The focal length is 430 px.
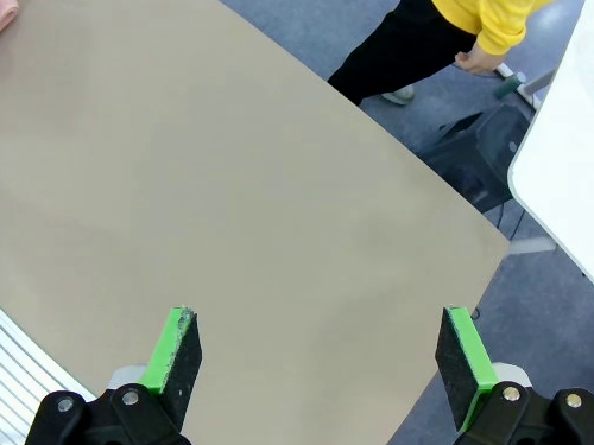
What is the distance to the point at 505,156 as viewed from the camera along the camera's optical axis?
4.144 feet

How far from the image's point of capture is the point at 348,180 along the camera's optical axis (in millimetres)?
657

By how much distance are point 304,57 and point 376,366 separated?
1.320 m

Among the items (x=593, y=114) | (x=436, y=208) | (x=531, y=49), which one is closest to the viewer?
(x=436, y=208)

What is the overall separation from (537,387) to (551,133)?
1.419 metres

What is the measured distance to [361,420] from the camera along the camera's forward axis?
2.020ft

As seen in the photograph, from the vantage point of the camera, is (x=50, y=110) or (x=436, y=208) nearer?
(x=50, y=110)

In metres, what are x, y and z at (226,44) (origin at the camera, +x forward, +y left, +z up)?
(0.647, 0.115, 0.287)

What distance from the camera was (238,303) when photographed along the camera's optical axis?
1.979ft

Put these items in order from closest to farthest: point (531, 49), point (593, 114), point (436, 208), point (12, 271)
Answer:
point (12, 271) → point (436, 208) → point (593, 114) → point (531, 49)

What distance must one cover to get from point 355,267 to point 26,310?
1.652ft

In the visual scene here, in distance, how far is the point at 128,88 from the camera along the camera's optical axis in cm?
60.8

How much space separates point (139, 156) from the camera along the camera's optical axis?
0.600 meters

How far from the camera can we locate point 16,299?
0.538 m

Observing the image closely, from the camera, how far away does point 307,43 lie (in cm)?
162.7

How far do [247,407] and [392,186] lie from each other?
1.332 feet

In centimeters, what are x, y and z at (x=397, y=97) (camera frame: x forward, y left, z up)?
(165.3, -40.5, 50.2)

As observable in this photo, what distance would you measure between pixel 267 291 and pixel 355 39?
1.396m

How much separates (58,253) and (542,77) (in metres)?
2.022

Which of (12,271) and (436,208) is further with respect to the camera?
(436,208)

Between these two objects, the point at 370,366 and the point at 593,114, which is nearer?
the point at 370,366

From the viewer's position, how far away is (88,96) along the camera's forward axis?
0.594 m

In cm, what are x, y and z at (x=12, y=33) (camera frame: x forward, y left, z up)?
(57.6, 49.5, 32.1)
